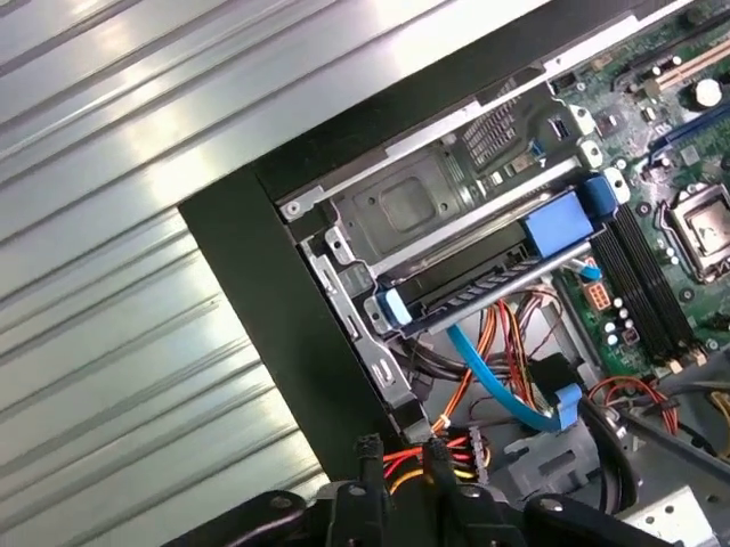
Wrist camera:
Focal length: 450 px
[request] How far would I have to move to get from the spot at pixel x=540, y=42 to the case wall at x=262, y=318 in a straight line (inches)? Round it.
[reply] 6 in
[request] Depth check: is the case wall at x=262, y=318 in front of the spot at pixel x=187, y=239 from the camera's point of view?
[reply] yep
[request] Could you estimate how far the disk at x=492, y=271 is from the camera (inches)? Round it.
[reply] 8 in
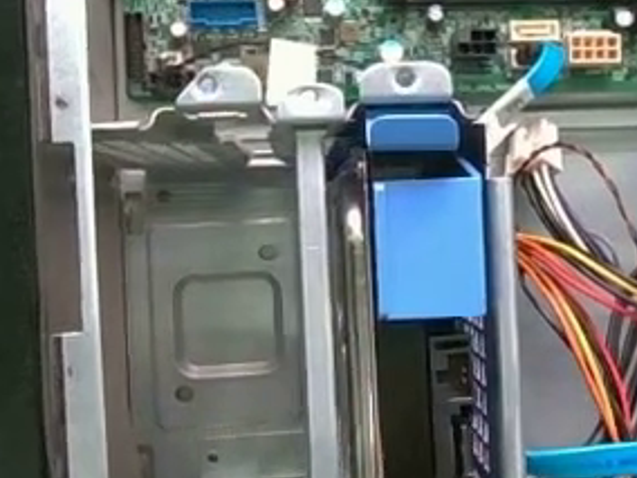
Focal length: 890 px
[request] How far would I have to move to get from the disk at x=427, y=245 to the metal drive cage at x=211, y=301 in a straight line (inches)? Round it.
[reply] 7 in
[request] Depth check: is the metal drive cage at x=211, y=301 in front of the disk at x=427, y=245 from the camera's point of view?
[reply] nope
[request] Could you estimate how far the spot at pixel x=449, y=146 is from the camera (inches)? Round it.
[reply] 6 in
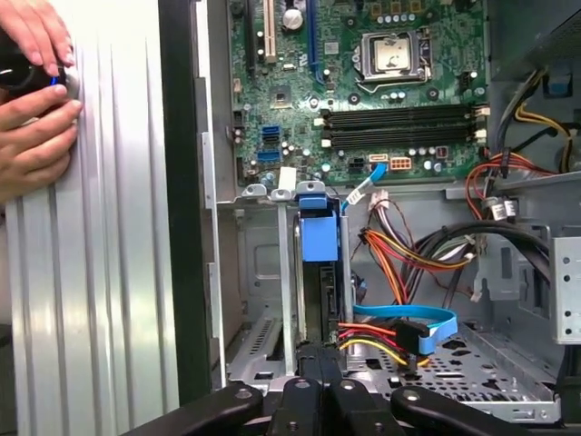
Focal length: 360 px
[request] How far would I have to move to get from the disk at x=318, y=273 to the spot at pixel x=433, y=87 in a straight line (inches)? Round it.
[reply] 9 in
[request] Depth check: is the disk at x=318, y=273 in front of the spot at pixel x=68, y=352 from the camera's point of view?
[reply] yep
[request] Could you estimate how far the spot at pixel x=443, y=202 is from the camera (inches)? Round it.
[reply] 14 in
